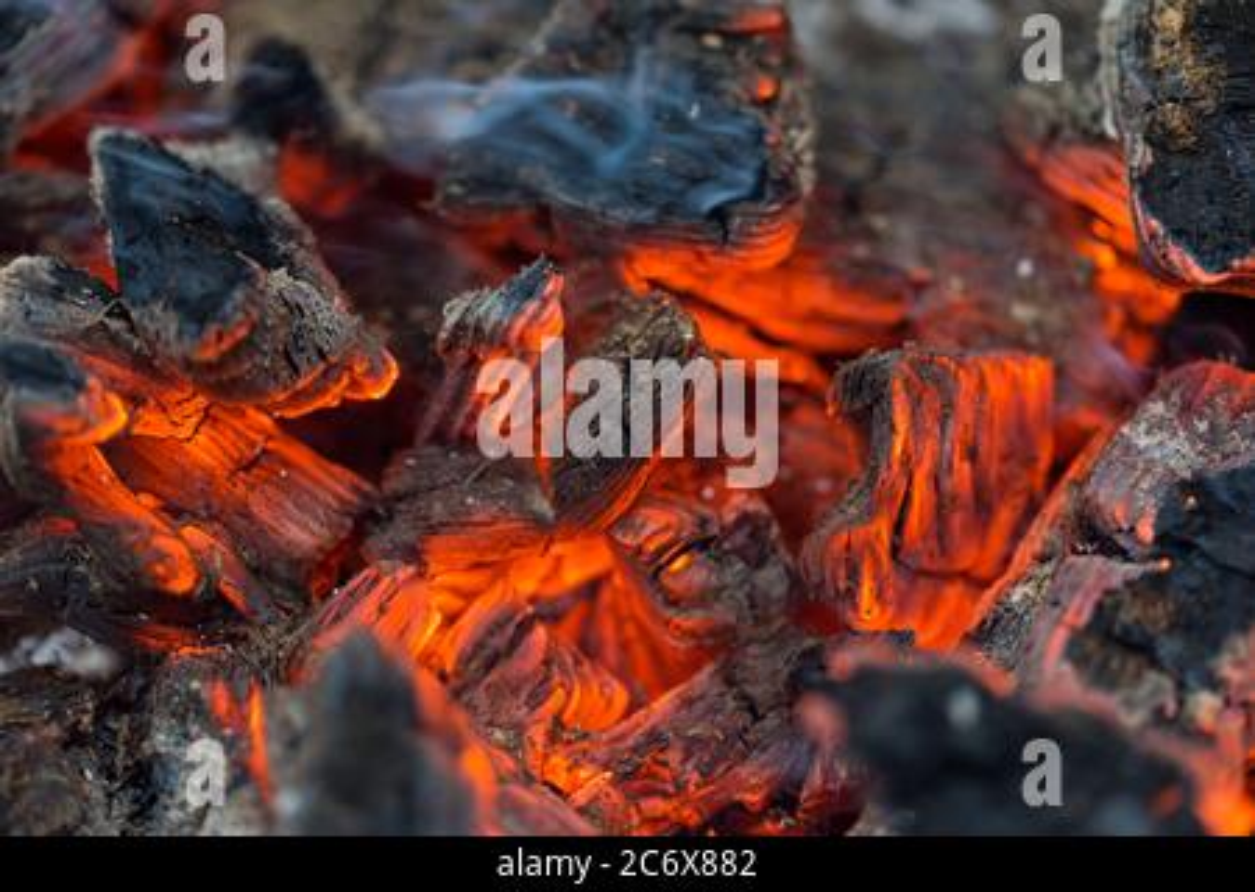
Prompt: I want to know how far the burning charcoal located at <985, 759> is from the camera.
Response: 0.321 metres

